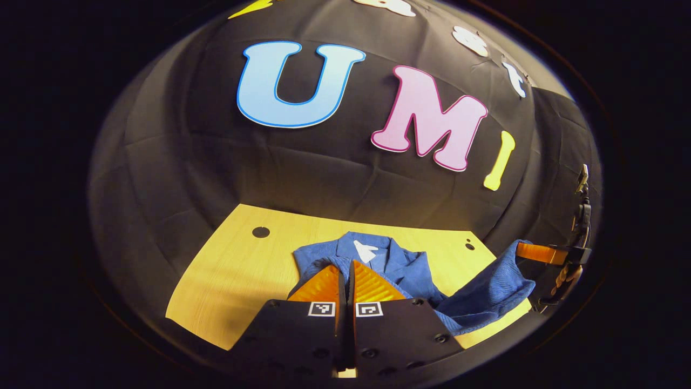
Q: At what distance from the camera does the spot at <435, 118> appear, in cm? Number only.
A: 41.5
Q: How far are the spot at <445, 223> and the yellow tabletop at <238, 265> from each other, in cm? Number only.
A: 79.6
Q: Please report the distance between the lens and the spot at <314, 296>. Answer in cm. Number only.
A: 8.5
Q: Length of the straight line joining the spot at <278, 310> and the spot at <435, 118>, in cm? Number only.
A: 56.7
Q: Quick one: depth of the spot at <407, 263>, in cm? Number only.
A: 46.1
